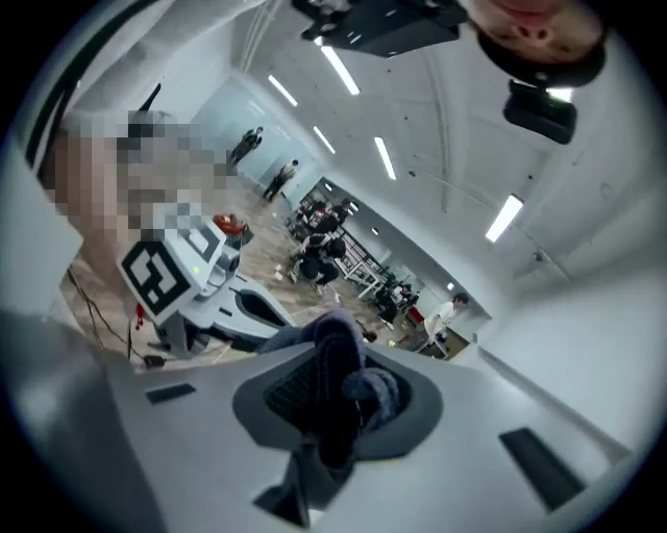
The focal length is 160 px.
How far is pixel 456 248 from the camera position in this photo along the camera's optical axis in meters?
3.501

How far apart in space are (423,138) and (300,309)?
13.493 ft

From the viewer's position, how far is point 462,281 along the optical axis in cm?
324.8

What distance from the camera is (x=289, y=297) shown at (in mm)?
1863

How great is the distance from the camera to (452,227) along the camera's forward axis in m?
3.648

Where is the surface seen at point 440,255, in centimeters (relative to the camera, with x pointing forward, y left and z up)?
(370.6, -269.8, 26.7)

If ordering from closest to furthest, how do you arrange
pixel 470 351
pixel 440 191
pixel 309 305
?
pixel 309 305 → pixel 470 351 → pixel 440 191

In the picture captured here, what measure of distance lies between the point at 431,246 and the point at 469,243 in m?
0.991

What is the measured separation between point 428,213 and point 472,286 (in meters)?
2.326

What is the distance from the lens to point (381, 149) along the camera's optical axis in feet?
9.658

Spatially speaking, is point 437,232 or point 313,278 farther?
point 437,232

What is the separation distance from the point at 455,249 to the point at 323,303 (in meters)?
3.603

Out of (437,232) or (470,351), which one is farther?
(437,232)

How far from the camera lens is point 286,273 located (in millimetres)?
2255

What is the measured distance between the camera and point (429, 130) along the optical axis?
2.317 metres

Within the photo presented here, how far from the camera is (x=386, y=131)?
3.322 meters

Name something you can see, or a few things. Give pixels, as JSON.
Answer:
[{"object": "cloth", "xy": [340, 381]}]

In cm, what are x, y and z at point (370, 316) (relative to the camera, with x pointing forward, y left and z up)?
(356.7, -78.3, -120.5)
